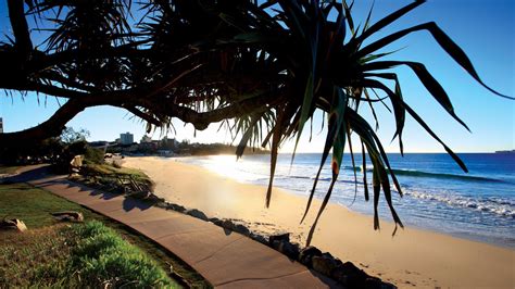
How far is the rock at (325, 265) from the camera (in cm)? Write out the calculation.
Edge pixels: (312, 257), (335, 270)
Physical size ≈ 33.7 cm
Apparent size = √((335 - 312)² + (270 - 257)²) = 26 px
Focal length ≈ 320 px
Distance from the camera = focal length · physical size / apparent size = 320 · 33.7 / 26 = 414.8 cm
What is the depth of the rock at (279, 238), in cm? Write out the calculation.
Edge pixels: (268, 239), (289, 237)
Physical size ≈ 33.2 cm
Apparent size = √((289 - 268)² + (239 - 237)²) = 21 px
Distance from the camera = focal length · physical size / apparent size = 320 · 33.2 / 21 = 505.9 cm
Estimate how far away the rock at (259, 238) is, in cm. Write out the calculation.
Edge pixels: (249, 234), (268, 243)
Physical size ≈ 34.5 cm
Apparent size = √((268 - 249)² + (243 - 234)²) = 21 px
Distance from the camera = focal length · physical size / apparent size = 320 · 34.5 / 21 = 525.7 cm
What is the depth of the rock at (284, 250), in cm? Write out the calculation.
Edge pixels: (274, 240), (298, 255)
Physical size ≈ 40.6 cm
Apparent size = √((298 - 274)² + (255 - 240)²) = 28 px
Distance from the camera = focal length · physical size / apparent size = 320 · 40.6 / 28 = 464.0 cm
